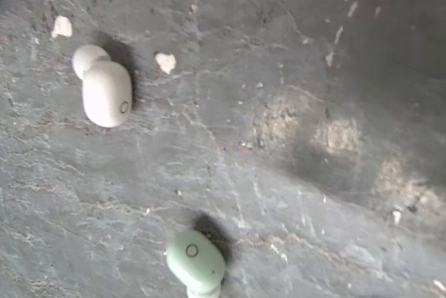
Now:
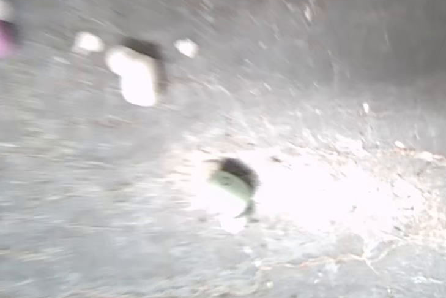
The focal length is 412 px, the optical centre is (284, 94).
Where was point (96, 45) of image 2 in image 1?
[70, 33]
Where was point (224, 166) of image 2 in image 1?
[199, 224]
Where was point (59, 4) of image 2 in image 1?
out of view
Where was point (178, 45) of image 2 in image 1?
[158, 57]
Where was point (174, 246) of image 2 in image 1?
[144, 285]
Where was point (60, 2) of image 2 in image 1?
out of view
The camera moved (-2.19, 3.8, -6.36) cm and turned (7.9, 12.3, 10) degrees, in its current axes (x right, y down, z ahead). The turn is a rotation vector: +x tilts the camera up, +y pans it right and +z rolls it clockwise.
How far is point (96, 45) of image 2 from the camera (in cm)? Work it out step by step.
Same point in image 1: (70, 33)
Lens distortion: small
Corrected for the turn = (70, 33) rotated by (-7.9, -12.3, -10) degrees = (-60, 137)
Disparity in x = -60 − 96 = -156 px
Pixels from centre = -60 − 284 = -344 px
Depth = (focal length × move right − pixels from centre × move ahead) / disparity = (412 × (-2.19) − (-344) × (-6.36)) / (-156) = (-902.28 − 2187.84) / (-156) = -3090.12 / (-156) = 19.8 cm
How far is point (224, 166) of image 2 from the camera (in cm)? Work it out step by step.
Same point in image 1: (199, 224)
Lens distortion: small, but non-square pixels can throw off triangulation
Estimated depth ≈ 19.7 cm
